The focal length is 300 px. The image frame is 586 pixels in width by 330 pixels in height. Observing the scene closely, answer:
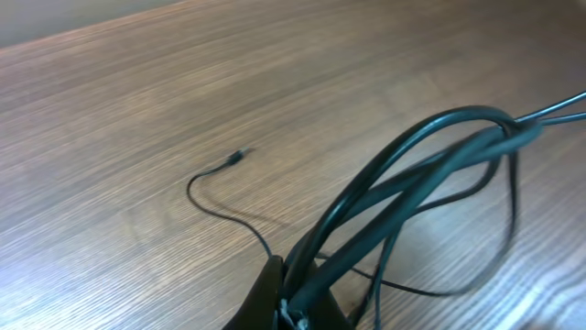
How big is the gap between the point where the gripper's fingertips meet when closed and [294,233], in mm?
251

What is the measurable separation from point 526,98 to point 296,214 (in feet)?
1.457

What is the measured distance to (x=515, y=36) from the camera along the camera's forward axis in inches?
21.68

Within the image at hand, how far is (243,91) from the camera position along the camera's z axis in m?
0.410

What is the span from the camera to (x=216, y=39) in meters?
0.439

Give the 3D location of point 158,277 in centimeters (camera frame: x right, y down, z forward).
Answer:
(-13.8, 11.5, 30.3)

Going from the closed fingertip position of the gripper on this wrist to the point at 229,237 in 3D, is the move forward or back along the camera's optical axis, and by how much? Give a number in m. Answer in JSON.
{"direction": "forward", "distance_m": 0.234}

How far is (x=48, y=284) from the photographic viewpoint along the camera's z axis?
28.6 centimetres

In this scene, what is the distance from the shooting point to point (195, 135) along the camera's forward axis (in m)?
0.372

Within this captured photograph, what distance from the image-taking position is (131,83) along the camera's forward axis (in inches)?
15.25

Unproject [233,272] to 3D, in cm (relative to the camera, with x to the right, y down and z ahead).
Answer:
(-6.4, 11.4, 31.5)

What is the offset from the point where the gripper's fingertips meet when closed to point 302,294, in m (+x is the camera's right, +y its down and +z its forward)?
(0.003, -0.004, -0.026)

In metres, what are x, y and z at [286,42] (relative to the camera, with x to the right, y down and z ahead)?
(-0.011, -0.190, 0.457)

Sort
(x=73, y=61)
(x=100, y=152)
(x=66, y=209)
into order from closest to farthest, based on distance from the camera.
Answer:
(x=66, y=209) → (x=100, y=152) → (x=73, y=61)

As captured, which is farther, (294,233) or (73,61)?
(73,61)

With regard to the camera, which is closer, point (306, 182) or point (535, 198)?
point (306, 182)

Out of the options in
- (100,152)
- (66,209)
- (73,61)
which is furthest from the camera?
(73,61)

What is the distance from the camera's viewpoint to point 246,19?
0.464 meters

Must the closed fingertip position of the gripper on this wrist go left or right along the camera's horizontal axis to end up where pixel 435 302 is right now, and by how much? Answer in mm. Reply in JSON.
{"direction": "right", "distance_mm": 163}

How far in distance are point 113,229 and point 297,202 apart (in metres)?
0.203

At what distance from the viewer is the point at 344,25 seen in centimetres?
49.3

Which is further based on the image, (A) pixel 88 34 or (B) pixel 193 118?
(A) pixel 88 34

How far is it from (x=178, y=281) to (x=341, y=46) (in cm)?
40.3

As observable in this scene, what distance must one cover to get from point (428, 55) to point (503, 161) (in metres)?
0.207

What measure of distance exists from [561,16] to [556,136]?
1.040 feet

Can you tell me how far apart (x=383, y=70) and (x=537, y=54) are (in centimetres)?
32.0

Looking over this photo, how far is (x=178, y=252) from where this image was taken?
315 mm
